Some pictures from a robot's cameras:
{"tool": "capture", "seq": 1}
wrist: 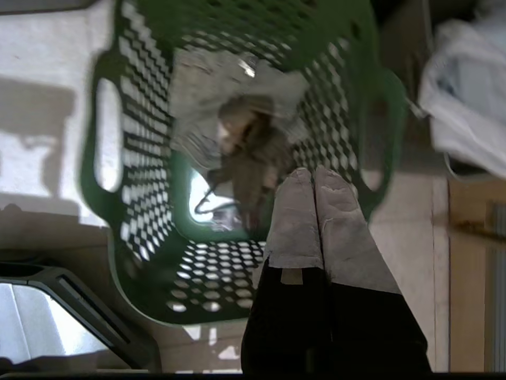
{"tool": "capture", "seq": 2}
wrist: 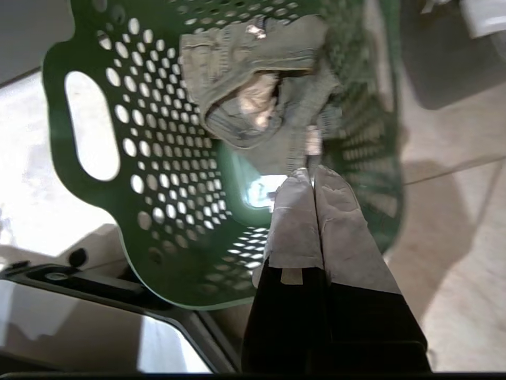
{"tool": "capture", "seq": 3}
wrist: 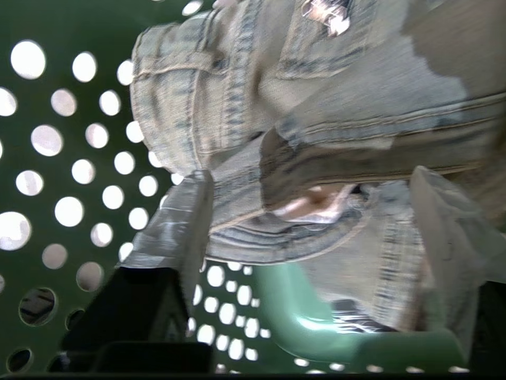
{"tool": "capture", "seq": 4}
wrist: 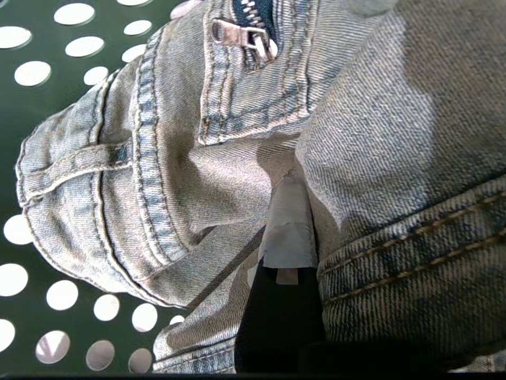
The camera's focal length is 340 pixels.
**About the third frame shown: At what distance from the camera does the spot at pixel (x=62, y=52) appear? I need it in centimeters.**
19.3 cm.

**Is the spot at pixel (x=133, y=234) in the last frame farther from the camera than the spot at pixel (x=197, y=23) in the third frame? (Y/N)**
N.

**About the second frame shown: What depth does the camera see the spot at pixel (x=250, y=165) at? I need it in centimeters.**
54.9 cm.

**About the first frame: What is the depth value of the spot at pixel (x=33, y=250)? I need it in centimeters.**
57.8 cm.

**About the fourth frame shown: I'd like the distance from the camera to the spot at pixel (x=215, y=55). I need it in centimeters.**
12.7 cm.

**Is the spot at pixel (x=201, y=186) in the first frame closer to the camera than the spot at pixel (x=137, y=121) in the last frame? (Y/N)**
N.

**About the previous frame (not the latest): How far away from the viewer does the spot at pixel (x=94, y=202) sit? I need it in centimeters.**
21.3 cm.

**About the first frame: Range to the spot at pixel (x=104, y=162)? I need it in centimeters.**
59.2 cm.

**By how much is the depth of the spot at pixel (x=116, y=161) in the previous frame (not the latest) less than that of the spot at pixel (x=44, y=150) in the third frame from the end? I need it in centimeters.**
42.3 cm.

